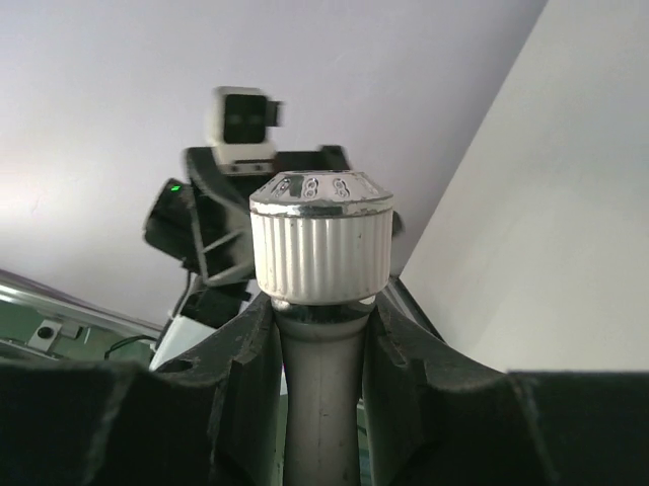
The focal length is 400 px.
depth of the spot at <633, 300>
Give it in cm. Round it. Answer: 33
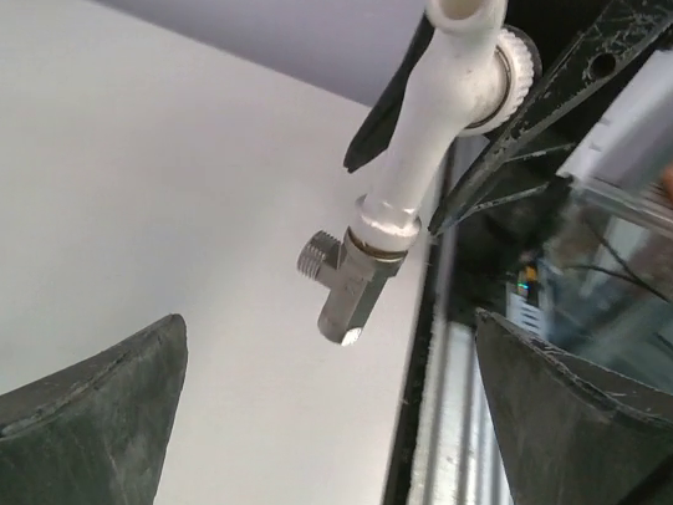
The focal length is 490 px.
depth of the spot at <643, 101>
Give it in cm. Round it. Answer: 46
